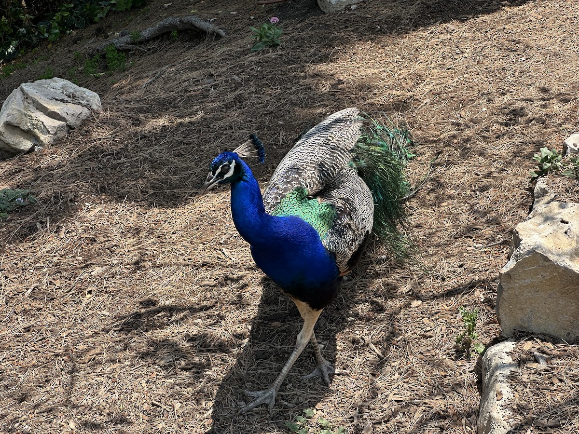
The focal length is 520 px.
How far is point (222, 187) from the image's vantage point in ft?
14.4

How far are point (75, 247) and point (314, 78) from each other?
281cm

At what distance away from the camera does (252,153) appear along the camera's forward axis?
2.58 metres

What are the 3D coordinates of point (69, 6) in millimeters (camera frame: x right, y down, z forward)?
(-3652, -3491, 8695)

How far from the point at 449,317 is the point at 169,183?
2.56m

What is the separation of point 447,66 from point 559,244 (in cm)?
310

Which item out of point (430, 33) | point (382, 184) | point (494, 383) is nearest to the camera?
point (494, 383)

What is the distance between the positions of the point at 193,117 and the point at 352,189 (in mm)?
2441

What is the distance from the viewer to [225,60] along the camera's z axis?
19.5ft

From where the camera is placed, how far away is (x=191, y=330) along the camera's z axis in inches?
130

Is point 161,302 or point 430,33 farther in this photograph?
point 430,33

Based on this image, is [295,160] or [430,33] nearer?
[295,160]

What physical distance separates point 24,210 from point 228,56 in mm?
2866

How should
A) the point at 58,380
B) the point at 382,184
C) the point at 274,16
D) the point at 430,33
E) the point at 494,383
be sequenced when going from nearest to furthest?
the point at 494,383 < the point at 58,380 < the point at 382,184 < the point at 430,33 < the point at 274,16

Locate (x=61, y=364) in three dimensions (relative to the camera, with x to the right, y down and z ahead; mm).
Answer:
(-1366, 881, 3129)

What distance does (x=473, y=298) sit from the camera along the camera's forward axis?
3113mm

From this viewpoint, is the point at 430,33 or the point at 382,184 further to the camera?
the point at 430,33

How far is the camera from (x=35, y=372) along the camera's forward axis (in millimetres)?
3092

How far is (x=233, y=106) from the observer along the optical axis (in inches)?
203

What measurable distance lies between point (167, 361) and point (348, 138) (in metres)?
1.87

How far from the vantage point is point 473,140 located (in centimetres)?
422

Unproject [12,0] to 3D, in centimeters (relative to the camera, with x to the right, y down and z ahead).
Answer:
(-452, -353, 854)

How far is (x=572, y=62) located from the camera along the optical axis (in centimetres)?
473
